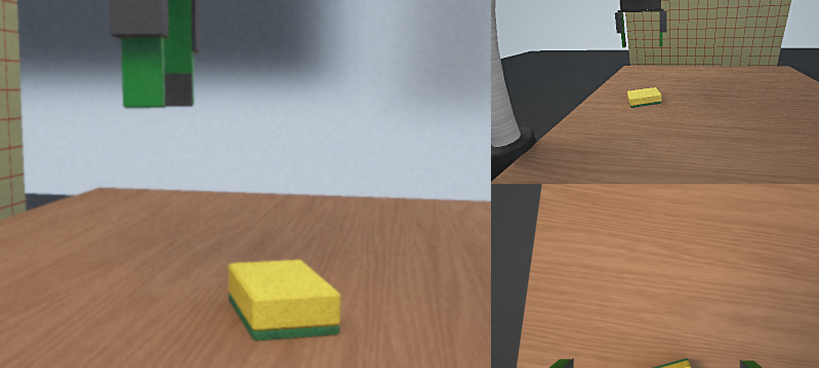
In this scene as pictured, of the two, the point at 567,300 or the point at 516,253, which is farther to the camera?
the point at 516,253

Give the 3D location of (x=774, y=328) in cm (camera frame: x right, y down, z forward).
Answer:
(14.5, 6.4, 27.0)

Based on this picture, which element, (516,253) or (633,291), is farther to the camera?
(516,253)

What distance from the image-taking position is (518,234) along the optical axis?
966mm

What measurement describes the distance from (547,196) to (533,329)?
0.548 ft

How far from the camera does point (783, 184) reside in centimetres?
27.0

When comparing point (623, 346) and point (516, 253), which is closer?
point (623, 346)

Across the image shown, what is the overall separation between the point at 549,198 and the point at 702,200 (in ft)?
0.623

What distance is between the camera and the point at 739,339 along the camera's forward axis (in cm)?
27.1

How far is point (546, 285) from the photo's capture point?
27.7 centimetres

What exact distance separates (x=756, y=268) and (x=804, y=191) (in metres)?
0.111

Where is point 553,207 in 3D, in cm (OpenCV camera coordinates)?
(-12.7, -8.6, 27.7)

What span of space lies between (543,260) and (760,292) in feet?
0.888

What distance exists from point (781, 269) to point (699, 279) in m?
0.100

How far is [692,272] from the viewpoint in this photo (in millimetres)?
272

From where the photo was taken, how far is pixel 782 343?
0.885ft

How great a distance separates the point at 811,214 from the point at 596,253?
0.875ft

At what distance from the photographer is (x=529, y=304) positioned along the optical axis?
27.8 centimetres

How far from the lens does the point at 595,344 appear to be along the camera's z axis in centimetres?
27.6

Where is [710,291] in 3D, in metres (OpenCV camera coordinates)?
(0.067, 0.018, 0.272)

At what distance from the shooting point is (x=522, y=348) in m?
0.278
